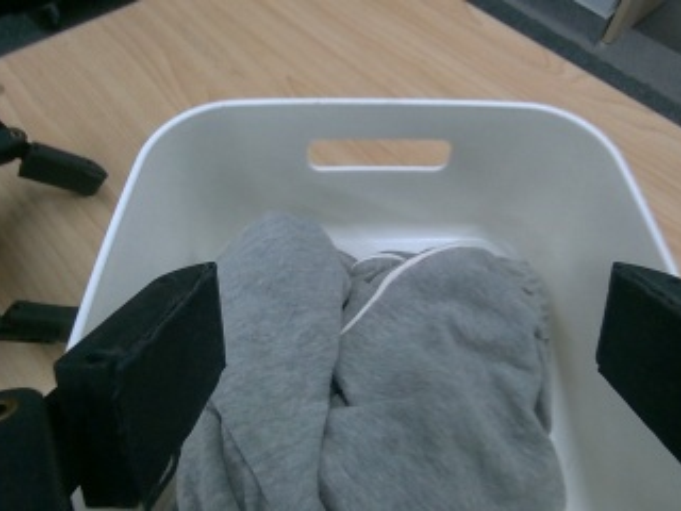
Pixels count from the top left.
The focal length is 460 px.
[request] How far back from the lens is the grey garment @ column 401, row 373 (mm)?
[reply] 168 mm
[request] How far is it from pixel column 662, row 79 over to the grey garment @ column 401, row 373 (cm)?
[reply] 147 cm
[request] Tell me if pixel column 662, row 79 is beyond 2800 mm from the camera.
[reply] no
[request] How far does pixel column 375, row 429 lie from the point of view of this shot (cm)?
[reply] 15 cm
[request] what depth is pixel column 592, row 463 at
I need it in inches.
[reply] 8 in
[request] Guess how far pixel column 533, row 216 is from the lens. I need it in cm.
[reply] 25 cm
